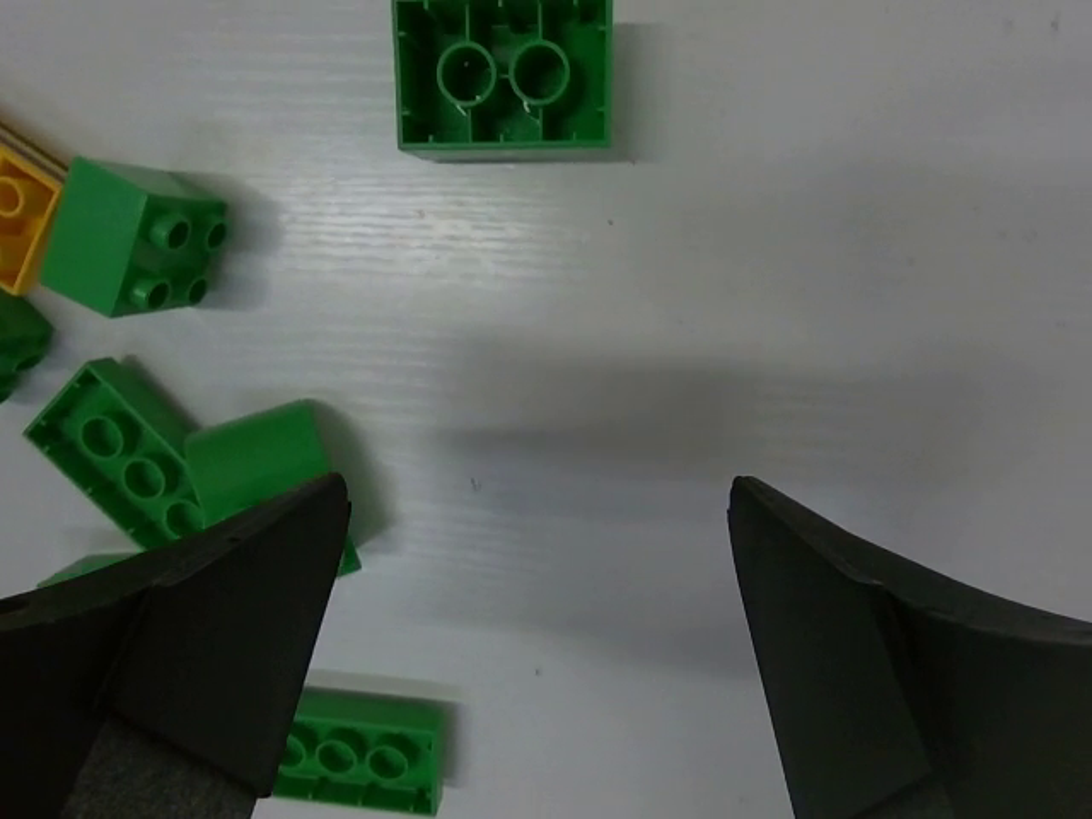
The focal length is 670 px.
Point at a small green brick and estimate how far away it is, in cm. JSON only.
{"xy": [111, 434], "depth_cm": 18.8}
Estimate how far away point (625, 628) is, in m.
0.195
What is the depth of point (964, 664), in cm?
6.2
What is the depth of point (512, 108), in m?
0.159
